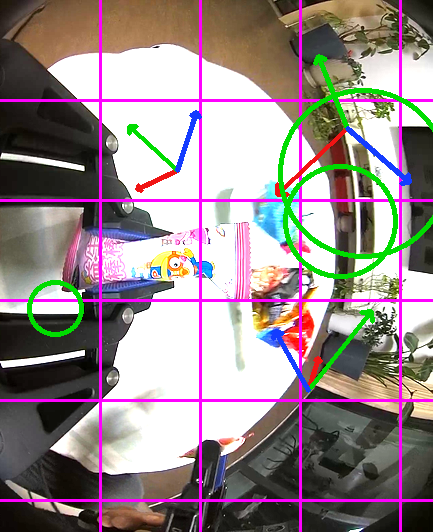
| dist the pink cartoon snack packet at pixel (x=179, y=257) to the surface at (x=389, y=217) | 215.7 centimetres |
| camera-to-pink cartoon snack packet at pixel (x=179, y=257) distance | 10.6 centimetres |
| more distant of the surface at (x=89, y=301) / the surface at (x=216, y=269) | the surface at (x=216, y=269) |
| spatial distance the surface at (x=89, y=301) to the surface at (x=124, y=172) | 14.3 centimetres |
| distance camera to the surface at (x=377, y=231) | 138.5 centimetres |
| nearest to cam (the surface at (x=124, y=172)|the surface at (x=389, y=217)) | the surface at (x=124, y=172) |
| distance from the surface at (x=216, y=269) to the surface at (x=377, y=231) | 188.4 centimetres |
